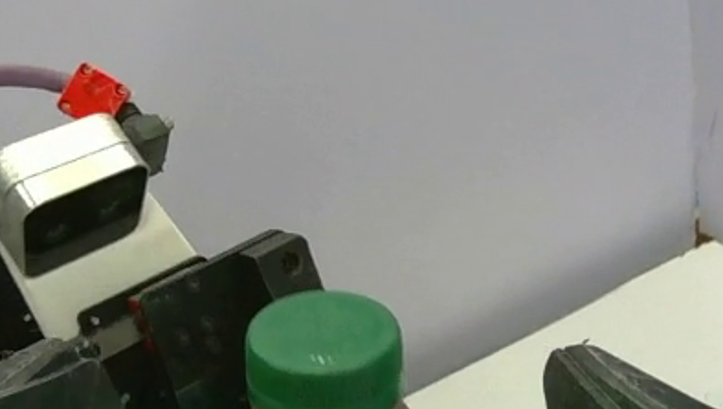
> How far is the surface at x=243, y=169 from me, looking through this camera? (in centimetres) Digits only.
76.5
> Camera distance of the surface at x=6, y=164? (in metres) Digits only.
0.230
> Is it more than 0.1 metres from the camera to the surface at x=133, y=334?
Yes
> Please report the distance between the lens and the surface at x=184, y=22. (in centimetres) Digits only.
68.8
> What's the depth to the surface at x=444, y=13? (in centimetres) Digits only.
78.4
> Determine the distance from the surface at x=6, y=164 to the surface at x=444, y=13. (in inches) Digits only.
23.9
